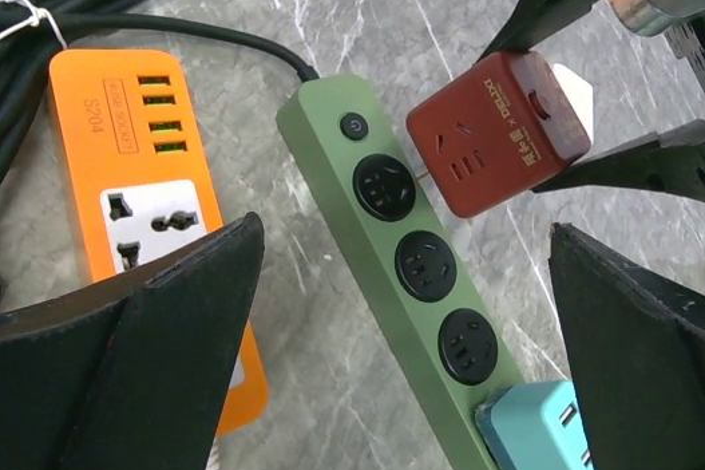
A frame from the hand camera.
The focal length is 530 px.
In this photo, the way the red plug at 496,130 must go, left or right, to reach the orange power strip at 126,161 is left.
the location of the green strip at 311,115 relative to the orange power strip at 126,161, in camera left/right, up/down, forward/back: 6 centimeters to the right, 2 centimeters up and 6 centimeters forward
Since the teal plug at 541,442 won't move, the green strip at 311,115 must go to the right in the image to meet it.
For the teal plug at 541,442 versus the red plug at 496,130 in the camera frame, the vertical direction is down.
